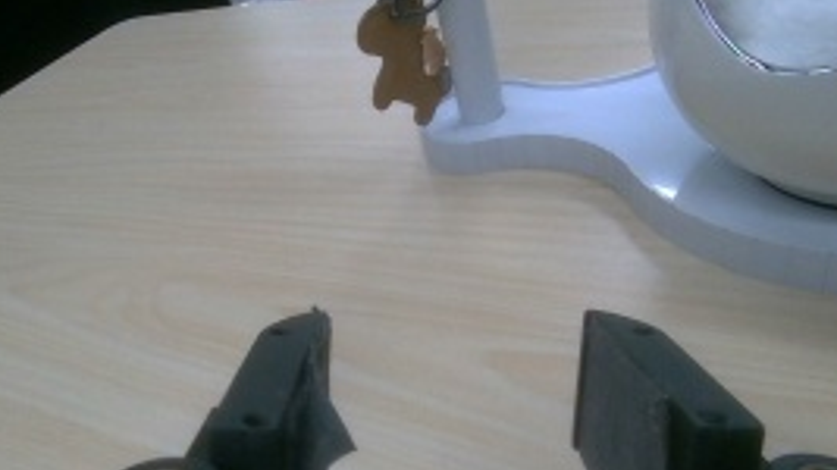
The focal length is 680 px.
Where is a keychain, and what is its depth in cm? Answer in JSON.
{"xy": [396, 36], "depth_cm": 27.1}
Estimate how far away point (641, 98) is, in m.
0.271
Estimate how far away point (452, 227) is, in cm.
26.8
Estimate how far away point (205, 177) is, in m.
0.360
